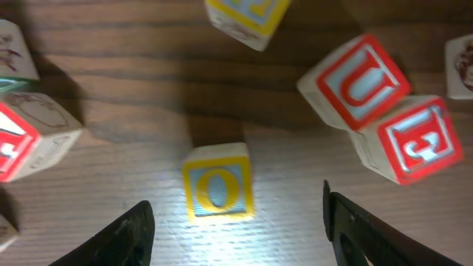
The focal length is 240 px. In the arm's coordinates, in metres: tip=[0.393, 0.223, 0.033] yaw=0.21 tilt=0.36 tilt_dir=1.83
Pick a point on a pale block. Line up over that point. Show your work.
Pale block: pixel (41, 130)
Spot straight below the gripper: (234, 210)
Offset right in the image ≈ -0.084 m
Offset up in the image ≈ 0.035 m
Image right, in the arm's axes = (cos(yaw), sin(yaw)) = (cos(0.21), sin(0.21)) = (0.978, 0.208)
Image up, in the arm's axes = (-sin(yaw), cos(yaw)) = (-0.208, 0.978)
Move = offset right × image right + offset up × image up = -0.084 × (0.978, 0.208) + 0.035 × (-0.208, 0.978) = (-0.089, 0.017) m
Target = tip + move = (0.393, 0.223) + (-0.089, 0.017) = (0.304, 0.240) m
Distance to move = √((-0.089)² + 0.017²) = 0.091 m
Lined up before the move (within 0.02 m)? 0.091 ≥ 0.02, so no
